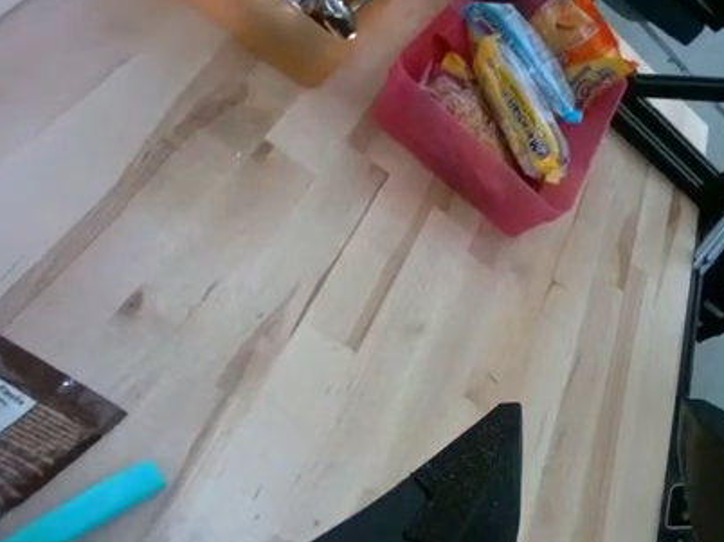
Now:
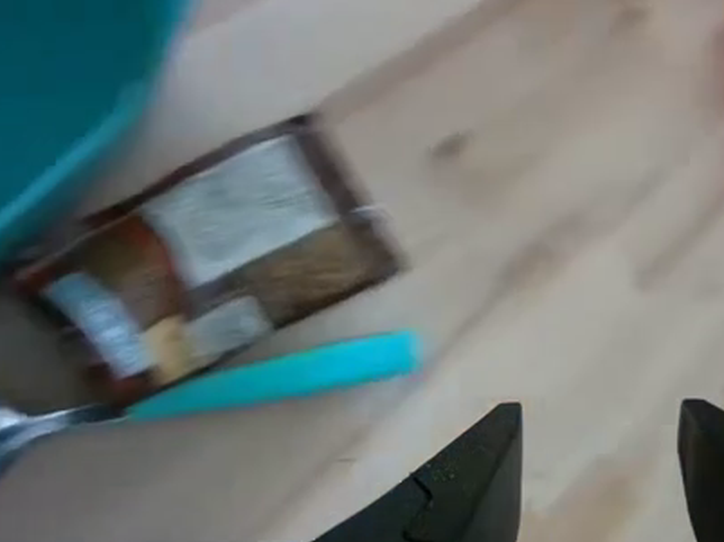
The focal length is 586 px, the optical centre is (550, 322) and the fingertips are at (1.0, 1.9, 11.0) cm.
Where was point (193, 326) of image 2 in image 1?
out of view
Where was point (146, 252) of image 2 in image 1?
out of view
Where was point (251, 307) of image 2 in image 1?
out of view
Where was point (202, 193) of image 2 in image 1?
out of view
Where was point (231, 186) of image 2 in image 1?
out of view
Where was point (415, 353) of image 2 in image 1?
[162, 473]
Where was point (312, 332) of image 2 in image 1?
[56, 493]
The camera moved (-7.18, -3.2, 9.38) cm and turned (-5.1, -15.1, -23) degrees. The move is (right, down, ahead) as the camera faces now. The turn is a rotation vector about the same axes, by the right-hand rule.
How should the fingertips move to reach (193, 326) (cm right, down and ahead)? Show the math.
Same point in image 1: out of view, so can't triangulate
Depth: about 21.2 cm
Right of the camera: about -13.1 cm
Down from the camera: about 0.2 cm
Offset = (right, down, depth) - fingertips = (-13.1, 0.2, 21.2) - (1.0, 1.9, 11.0) = (-14.1, -1.7, 10.2) cm
Is that point where the fingertips would close? no
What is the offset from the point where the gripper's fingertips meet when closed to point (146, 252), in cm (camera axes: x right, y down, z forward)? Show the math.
Same point in image 1: out of view, so can't triangulate
Depth: about 20.1 cm
Right of the camera = (x - centre x) * depth / focal length = (146 - 550) * 20.1 / 586 = -13.9 cm
Down from the camera = (y - centre y) * depth / focal length = (252 - 322) * 20.1 / 586 = -2.4 cm
Offset = (right, down, depth) - fingertips = (-13.9, -2.4, 20.1) - (1.0, 1.9, 11.0) = (-14.9, -4.3, 9.1) cm
Is that point where the fingertips would close? no
